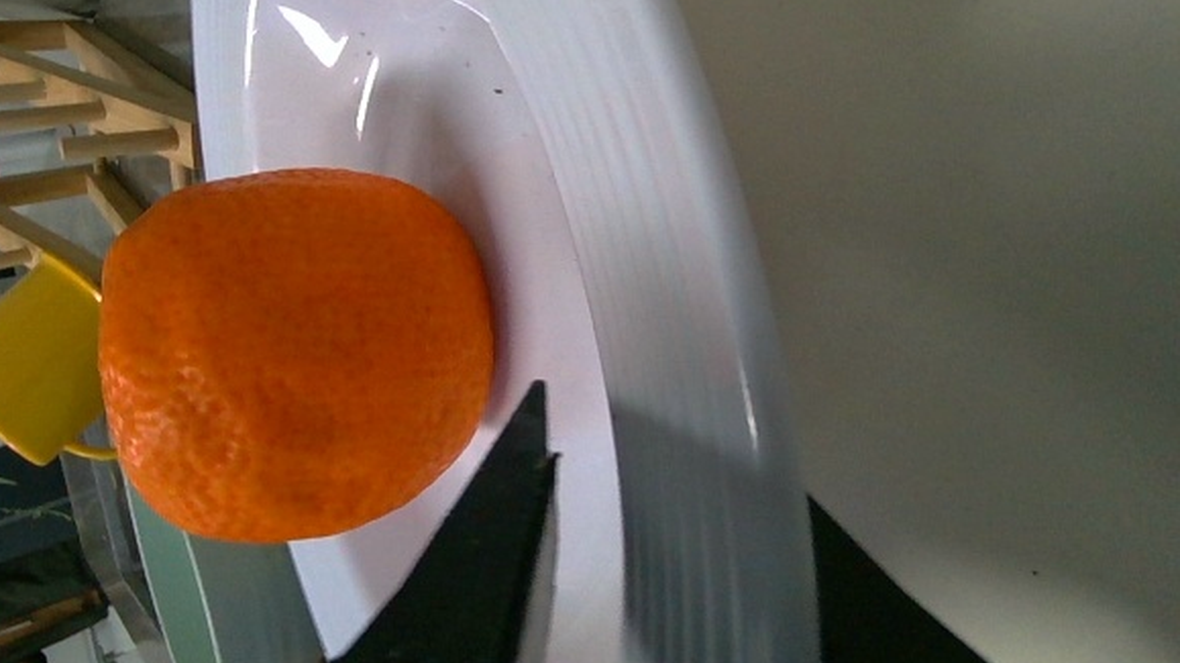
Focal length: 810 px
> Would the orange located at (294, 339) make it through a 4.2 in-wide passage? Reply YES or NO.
YES
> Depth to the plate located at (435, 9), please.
15 cm
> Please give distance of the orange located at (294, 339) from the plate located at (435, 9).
7 cm
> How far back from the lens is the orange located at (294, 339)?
13 cm
